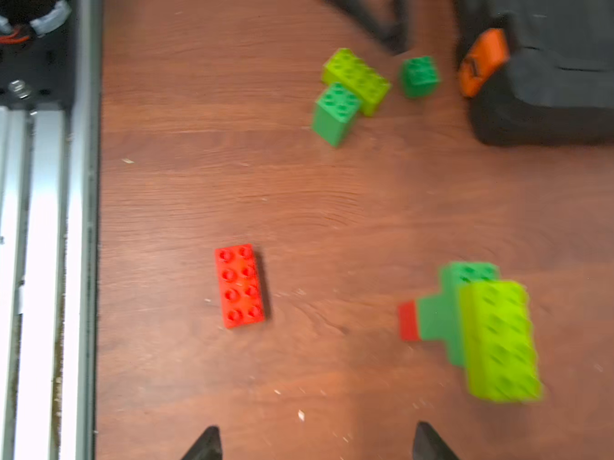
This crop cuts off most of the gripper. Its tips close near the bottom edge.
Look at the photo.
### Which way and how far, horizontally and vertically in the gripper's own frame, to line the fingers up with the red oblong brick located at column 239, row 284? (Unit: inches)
Left by 2.7 in, down by 1.4 in

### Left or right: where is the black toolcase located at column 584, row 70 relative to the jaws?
Right

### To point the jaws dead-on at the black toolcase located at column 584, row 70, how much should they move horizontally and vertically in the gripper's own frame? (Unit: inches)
Right by 9.9 in, up by 4.5 in

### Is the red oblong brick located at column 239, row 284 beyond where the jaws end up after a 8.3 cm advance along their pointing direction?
Yep

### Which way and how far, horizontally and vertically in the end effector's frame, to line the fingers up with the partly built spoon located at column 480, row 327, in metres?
Right by 0.093 m, down by 0.022 m

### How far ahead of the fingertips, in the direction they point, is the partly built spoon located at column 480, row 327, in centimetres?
8.5 cm

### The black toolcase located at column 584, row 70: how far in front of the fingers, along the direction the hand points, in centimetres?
28.3 cm

